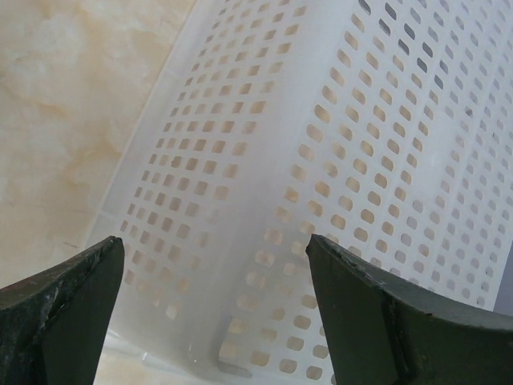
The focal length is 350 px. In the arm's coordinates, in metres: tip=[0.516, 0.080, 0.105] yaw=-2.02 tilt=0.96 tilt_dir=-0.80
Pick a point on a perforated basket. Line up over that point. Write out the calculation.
Perforated basket: pixel (344, 120)
Going straight down, the gripper lands at: (216, 242)
Offset right in the image ~ 0.054 m
Offset up in the image ~ 0.055 m
Image right, in the arm's axes = (cos(yaw), sin(yaw)) = (cos(-2.02), sin(-2.02)) = (-0.434, -0.901)
Image up, in the arm's axes = (-sin(yaw), cos(yaw)) = (0.901, -0.434)
Move = offset right * image right + offset up * image up = 0.054 * (-0.434, -0.901) + 0.055 * (0.901, -0.434) = (0.026, -0.073) m
New position = tip + move = (0.516, 0.080) + (0.026, -0.073) = (0.542, 0.007) m
Distance to move = sqrt(0.026**2 + (-0.073)**2) = 0.077 m
Already lined up (within 0.02 m)? 0.077 >= 0.02, so no
